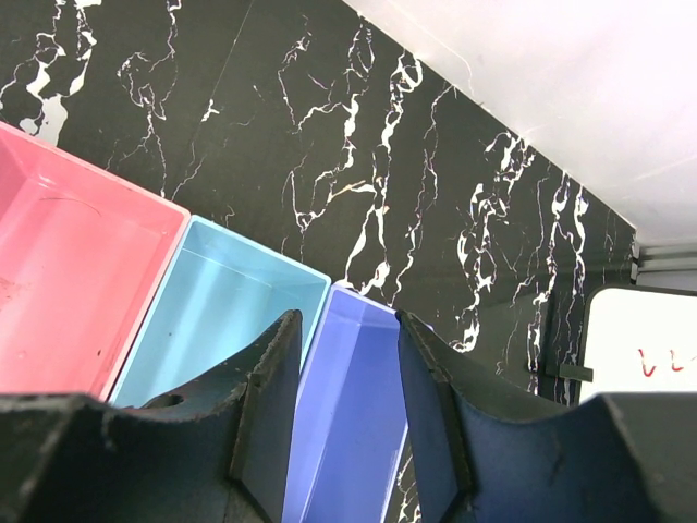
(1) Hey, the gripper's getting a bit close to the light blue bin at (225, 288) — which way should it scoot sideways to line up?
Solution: left
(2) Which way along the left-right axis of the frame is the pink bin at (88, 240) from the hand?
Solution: left
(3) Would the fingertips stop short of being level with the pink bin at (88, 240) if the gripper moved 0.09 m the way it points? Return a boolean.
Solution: false
